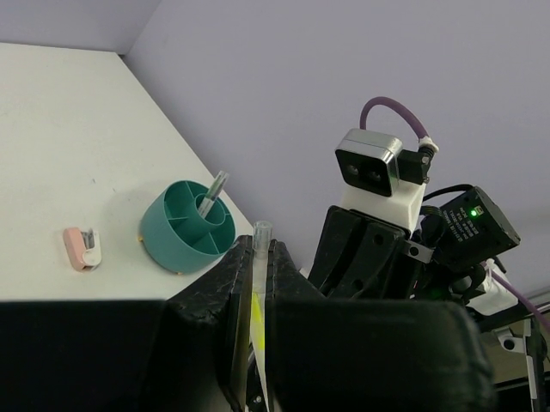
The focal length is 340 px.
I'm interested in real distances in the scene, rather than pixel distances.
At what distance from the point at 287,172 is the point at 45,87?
504 mm

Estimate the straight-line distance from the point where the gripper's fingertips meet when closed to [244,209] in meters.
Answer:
0.73

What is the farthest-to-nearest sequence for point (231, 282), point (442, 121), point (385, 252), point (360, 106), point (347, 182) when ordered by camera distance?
point (360, 106) → point (442, 121) → point (347, 182) → point (385, 252) → point (231, 282)

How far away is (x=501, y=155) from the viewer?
62.5 centimetres

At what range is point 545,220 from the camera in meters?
0.64

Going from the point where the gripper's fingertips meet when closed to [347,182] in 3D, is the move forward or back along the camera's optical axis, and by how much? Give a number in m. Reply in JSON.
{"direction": "forward", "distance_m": 0.109}

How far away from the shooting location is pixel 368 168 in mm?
232

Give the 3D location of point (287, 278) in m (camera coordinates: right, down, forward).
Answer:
(0.004, 0.020, 0.097)

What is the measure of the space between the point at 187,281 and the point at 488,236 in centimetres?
48.1

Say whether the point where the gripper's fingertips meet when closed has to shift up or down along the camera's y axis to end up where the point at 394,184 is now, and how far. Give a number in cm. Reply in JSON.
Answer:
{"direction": "up", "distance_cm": 3.4}

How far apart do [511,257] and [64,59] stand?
38.88 inches

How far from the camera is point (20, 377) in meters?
0.03

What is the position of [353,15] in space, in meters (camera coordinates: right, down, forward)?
(0.152, -0.374, 0.645)

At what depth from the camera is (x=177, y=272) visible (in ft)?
1.94

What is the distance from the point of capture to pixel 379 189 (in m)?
0.24

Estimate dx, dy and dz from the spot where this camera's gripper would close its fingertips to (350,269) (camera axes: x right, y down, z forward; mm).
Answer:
(57, 24, 81)

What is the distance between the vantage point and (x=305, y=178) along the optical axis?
31.17 inches

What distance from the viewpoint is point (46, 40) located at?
652mm

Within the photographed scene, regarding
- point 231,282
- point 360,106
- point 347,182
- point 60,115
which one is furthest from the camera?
point 360,106

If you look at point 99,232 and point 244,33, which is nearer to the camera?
point 99,232

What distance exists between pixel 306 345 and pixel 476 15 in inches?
28.60

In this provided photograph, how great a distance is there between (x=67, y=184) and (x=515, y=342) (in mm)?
979

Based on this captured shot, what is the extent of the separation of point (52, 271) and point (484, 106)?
0.75m

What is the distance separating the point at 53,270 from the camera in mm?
449

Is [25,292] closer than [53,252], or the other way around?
[25,292]

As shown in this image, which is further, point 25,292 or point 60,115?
point 60,115

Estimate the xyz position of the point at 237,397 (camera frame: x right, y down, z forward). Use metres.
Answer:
(-0.009, 0.045, 0.080)
